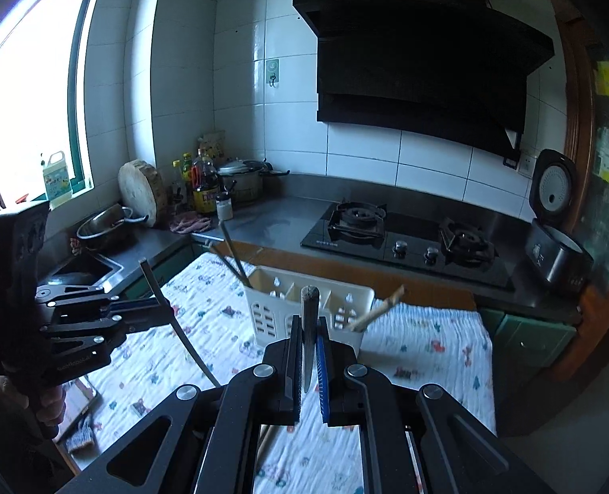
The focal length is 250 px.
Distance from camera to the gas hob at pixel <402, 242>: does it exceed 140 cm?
no
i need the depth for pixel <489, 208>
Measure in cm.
Maybe 89.6 cm.
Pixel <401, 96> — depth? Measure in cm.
77.5 cm, roughly.
